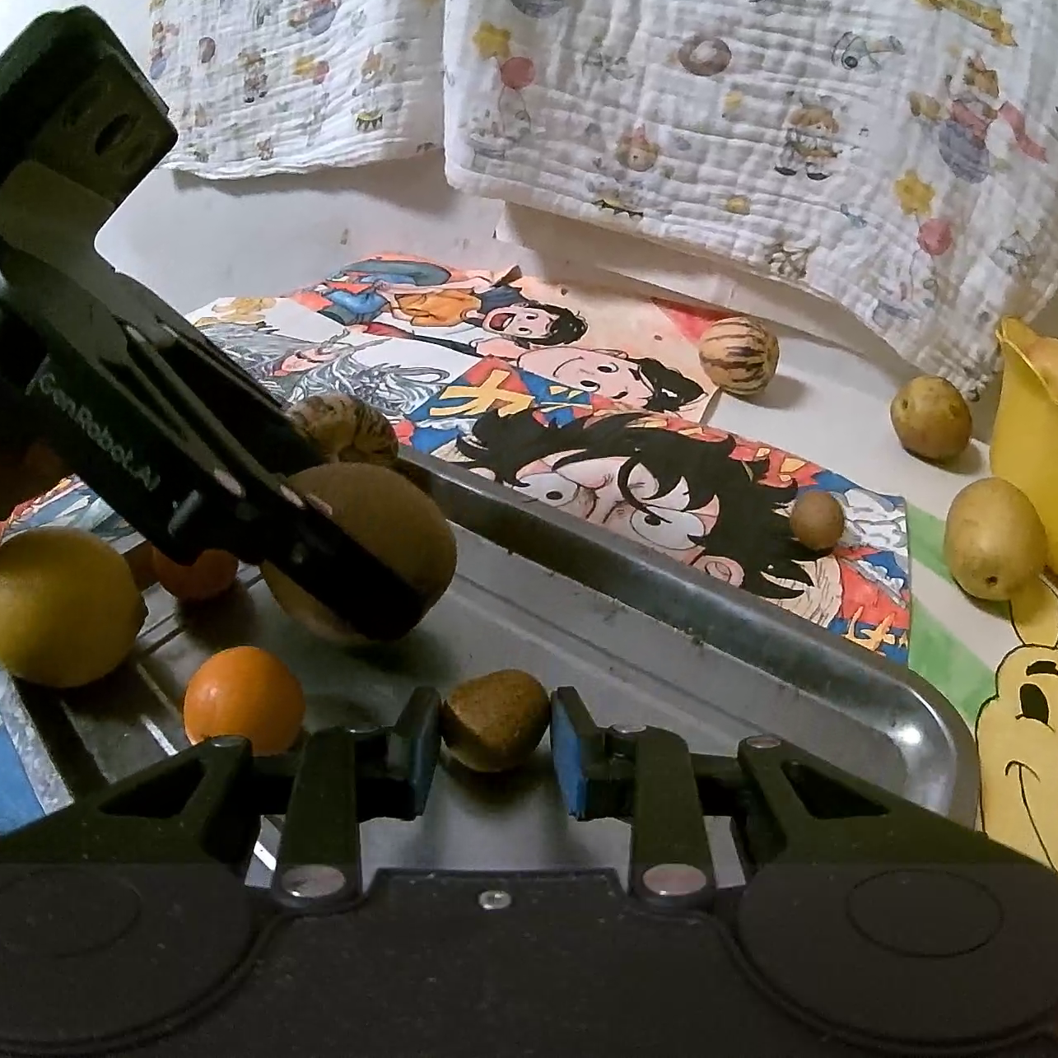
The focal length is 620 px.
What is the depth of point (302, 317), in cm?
43.2
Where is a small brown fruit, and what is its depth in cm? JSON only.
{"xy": [495, 717], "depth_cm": 13.9}
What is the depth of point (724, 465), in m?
0.29
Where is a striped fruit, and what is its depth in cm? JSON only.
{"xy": [737, 350], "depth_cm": 34.0}
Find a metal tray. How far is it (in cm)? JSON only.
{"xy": [550, 595], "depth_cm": 22.3}
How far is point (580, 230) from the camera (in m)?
0.42
